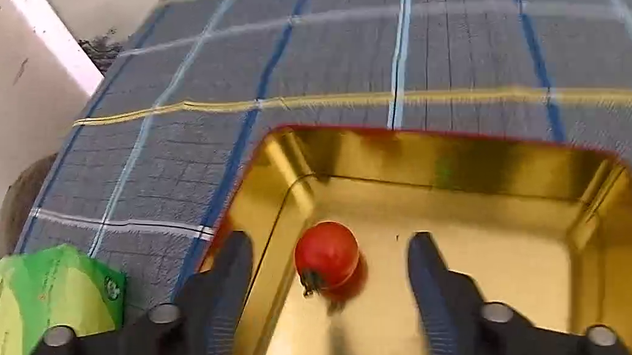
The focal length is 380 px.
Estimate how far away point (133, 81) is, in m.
0.357
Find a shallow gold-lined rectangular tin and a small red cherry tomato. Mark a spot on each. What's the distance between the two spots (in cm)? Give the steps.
Shallow gold-lined rectangular tin: at (460, 158), depth ~ 16.8 cm
Small red cherry tomato: at (327, 256), depth ~ 16.2 cm
Gap across the image ~ 7.5 cm
Depth gap = 16.8 - 16.2 = 0.6 cm
Distance = sqrt(gap across the image**2 + depth gap**2) = sqrt(7.5**2 + 0.6**2) = 7.5 cm
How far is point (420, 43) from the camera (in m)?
0.277
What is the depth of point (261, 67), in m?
0.306
